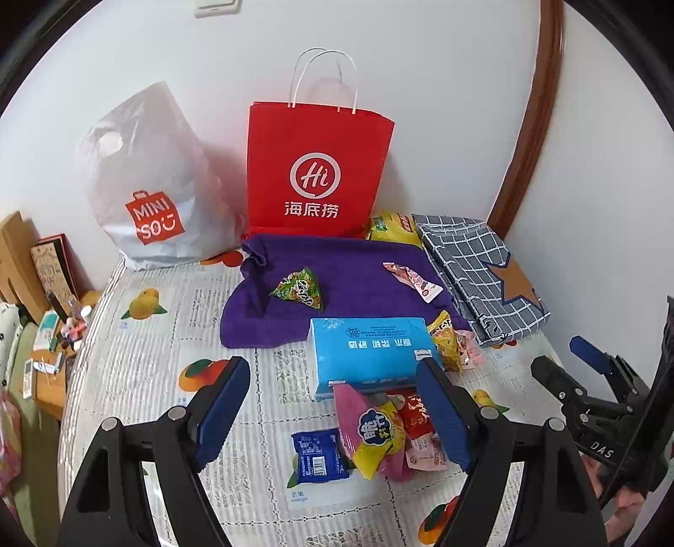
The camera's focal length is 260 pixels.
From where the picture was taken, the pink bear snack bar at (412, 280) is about 45.1 cm away.
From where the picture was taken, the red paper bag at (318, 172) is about 39.8 cm away.
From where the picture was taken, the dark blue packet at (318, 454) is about 23.2 cm away.
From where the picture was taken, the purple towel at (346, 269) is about 47.6 cm away.
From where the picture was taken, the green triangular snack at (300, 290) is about 37.4 cm away.
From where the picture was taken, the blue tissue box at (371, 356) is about 28.3 cm away.
